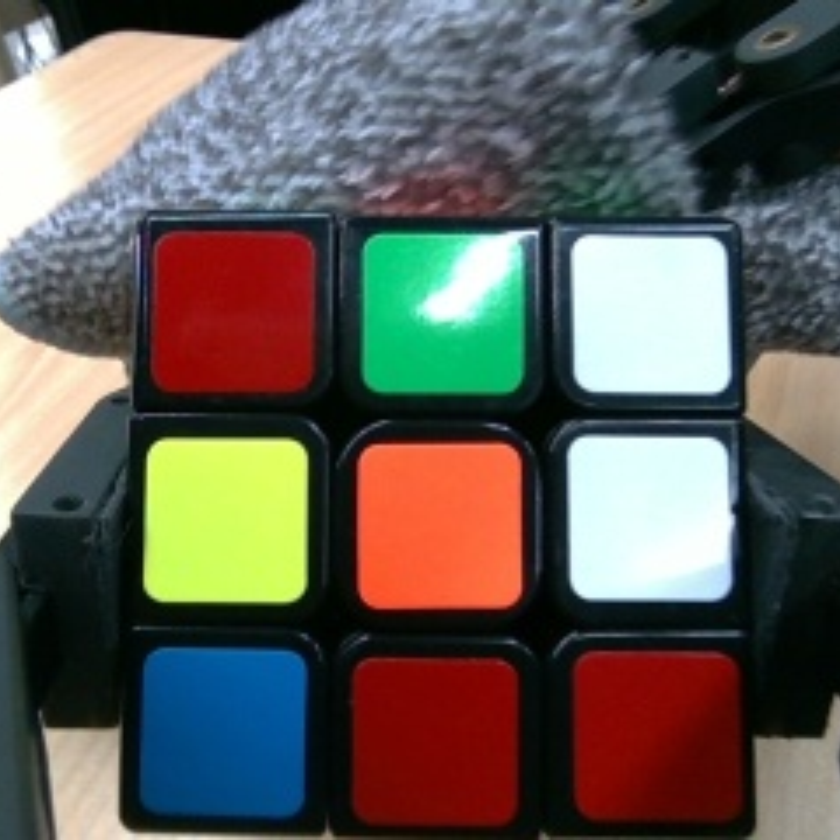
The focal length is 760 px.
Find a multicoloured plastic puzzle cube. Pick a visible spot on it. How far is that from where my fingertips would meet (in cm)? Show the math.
Where the fingertips would meet: at (389, 470), depth ≈ 11.4 cm
Multicoloured plastic puzzle cube: at (435, 582), depth ≈ 7.9 cm
Forward = object depth - fingertip depth = 7.9 - 11.4 = -3.5 cm
Right of the fingertips ≈ 0.2 cm
Down from the fingertips ≈ 0.9 cm
Distance = sqrt(forward^2 + right^2 + down^2) = sqrt((-3.5)^2 + 0.2^2 + 0.9^2) = 3.6 cm
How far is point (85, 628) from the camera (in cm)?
7.7
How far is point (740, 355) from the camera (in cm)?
8.0
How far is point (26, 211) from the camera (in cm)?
40.4
